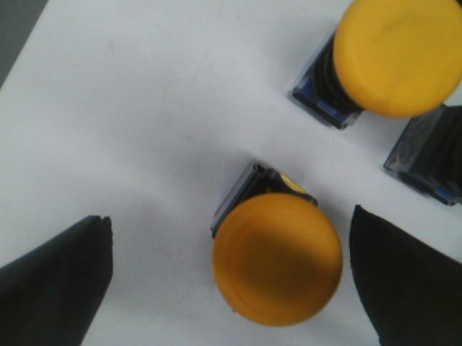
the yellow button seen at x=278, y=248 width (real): 3.7 centimetres
